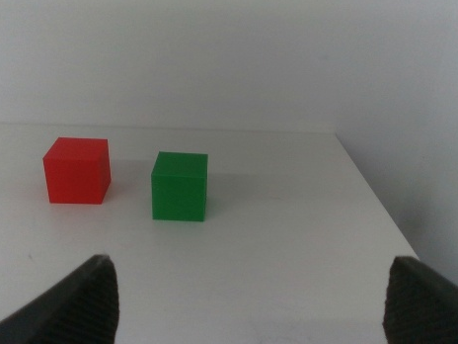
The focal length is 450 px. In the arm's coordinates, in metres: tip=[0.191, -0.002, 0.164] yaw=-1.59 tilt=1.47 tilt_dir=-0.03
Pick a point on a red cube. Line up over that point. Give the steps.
Red cube: pixel (77, 170)
Where the gripper would land: below the picture
Error right in the picture ≈ -0.148 m
Error up in the picture ≈ 0.300 m
Picture right, in the arm's axes = (cos(yaw), sin(yaw)) = (cos(-1.59), sin(-1.59)) = (-0.019, -1.000)
Picture up, in the arm's axes = (-sin(yaw), cos(yaw)) = (1.000, -0.019)
Move = error right × picture right + error up × picture up = -0.148 × (-0.019, -1.000) + 0.300 × (1.000, -0.019) = (0.303, 0.142) m
Target = tip + move = (0.191, -0.002) + (0.303, 0.142) = (0.494, 0.140) m
Length of the move = √(0.303² + 0.142²) = 0.335 m
Lined up before moving (within 0.02 m)? 0.335 ≥ 0.02, so no
